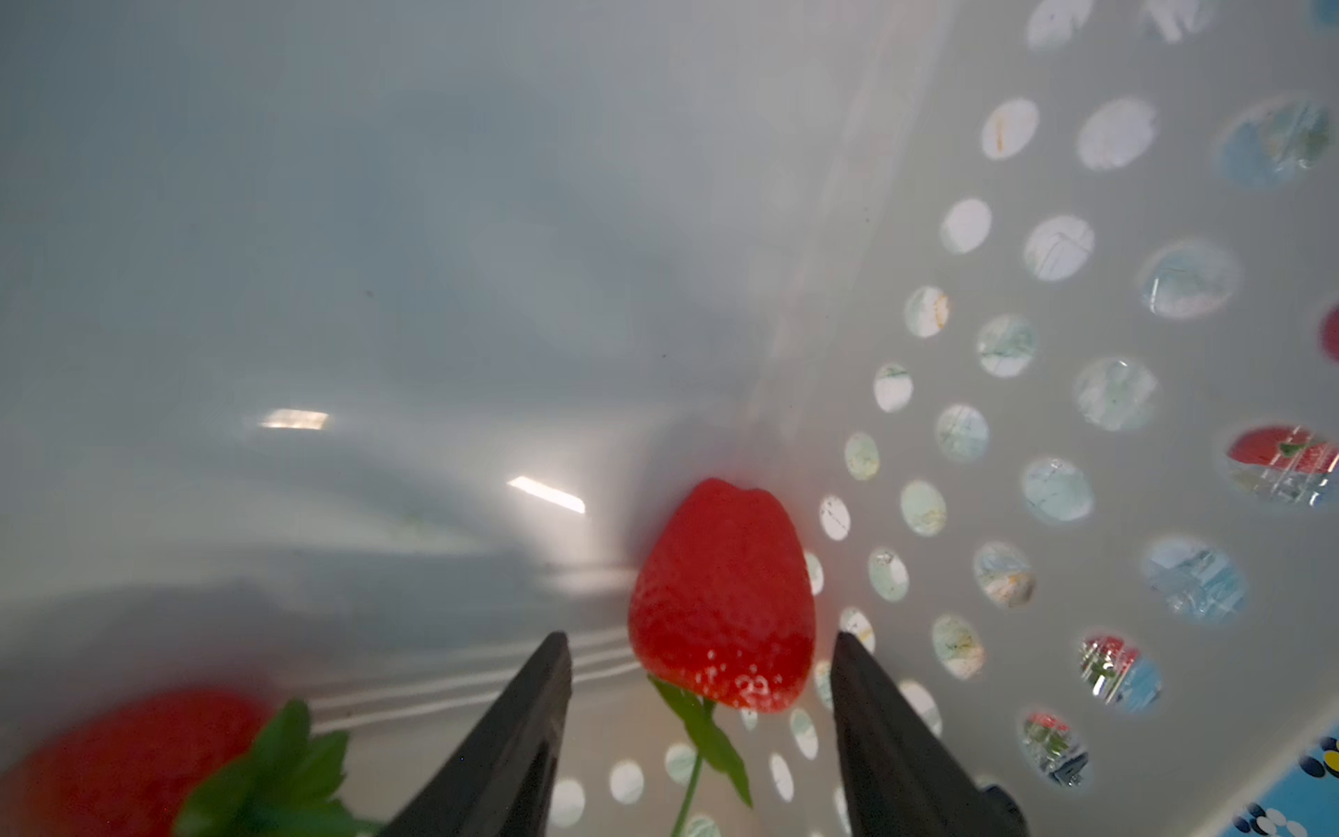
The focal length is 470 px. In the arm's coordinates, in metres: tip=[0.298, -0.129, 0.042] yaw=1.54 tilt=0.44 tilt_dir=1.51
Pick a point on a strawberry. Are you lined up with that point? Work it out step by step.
Strawberry: at (722, 593)
Going straight down, the gripper lands at: (691, 658)
Gap right in the picture ≈ 0.008 m
Gap up in the picture ≈ 0.011 m
Picture right, in the arm's axes = (cos(yaw), sin(yaw)) = (cos(1.54), sin(1.54)) = (0.031, 1.000)
Picture up, in the arm's axes = (-sin(yaw), cos(yaw)) = (-1.000, 0.031)
Move = gap right × picture right + gap up × picture up = 0.008 × (0.031, 1.000) + 0.011 × (-1.000, 0.031) = (-0.011, 0.008) m
New position = tip + move = (0.298, -0.129) + (-0.011, 0.008) = (0.287, -0.121) m
Length of the move = √((-0.011)² + 0.008²) = 0.014 m
Lined up (within 0.02 m)? 0.014 < 0.02, so yes
